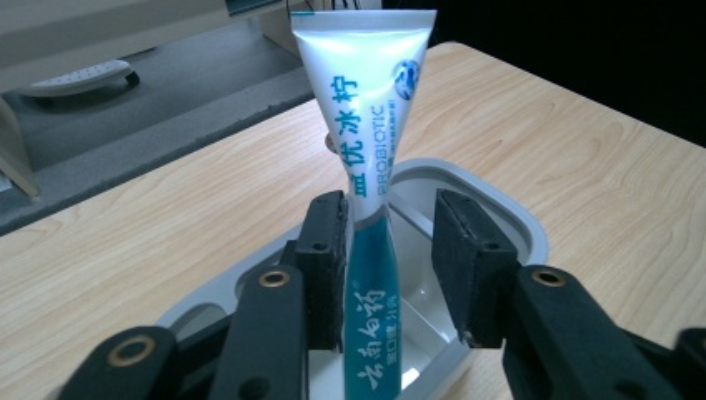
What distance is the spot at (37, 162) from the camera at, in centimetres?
Roughly 125.5 centimetres.
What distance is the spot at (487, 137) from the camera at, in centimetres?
Roughly 35.9 centimetres.
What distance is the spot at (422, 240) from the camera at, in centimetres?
Roughly 15.3 centimetres.
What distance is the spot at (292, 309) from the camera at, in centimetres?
Roughly 6.1 centimetres.
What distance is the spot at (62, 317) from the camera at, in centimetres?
Roughly 24.3 centimetres.
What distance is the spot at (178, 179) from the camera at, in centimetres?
Roughly 32.9 centimetres.
